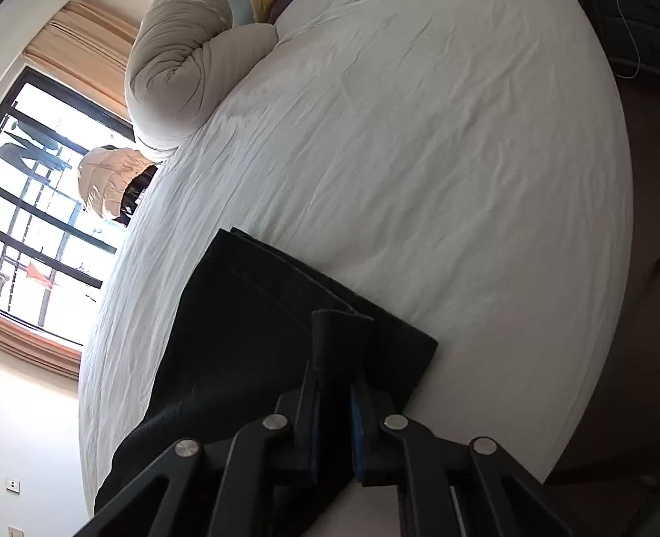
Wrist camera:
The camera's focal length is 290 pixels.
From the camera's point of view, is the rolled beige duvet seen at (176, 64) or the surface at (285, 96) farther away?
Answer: The rolled beige duvet seen at (176, 64)
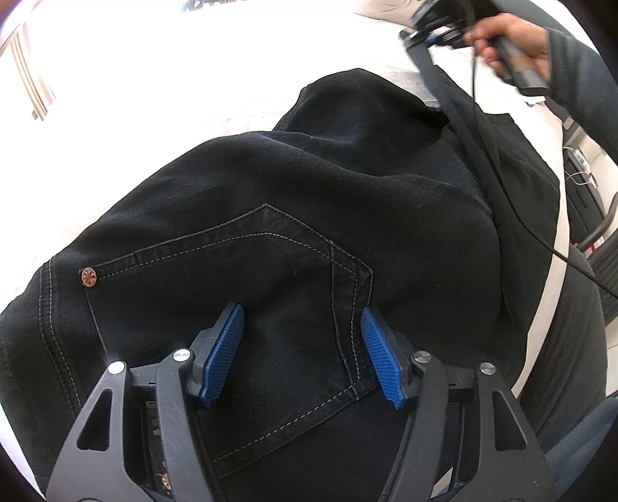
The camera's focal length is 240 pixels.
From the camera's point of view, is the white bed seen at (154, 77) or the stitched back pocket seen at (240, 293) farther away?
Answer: The white bed
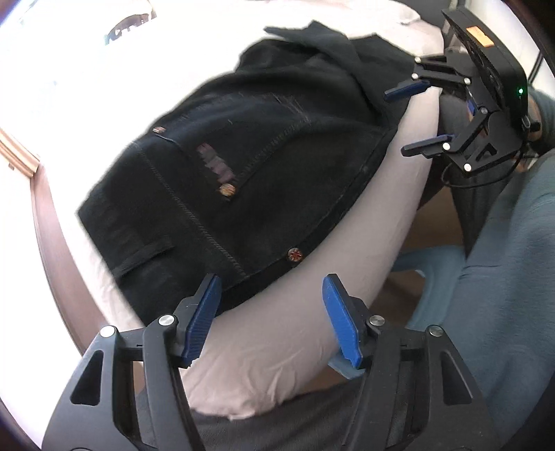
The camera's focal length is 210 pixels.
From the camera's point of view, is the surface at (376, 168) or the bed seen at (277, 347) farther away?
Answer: The surface at (376, 168)
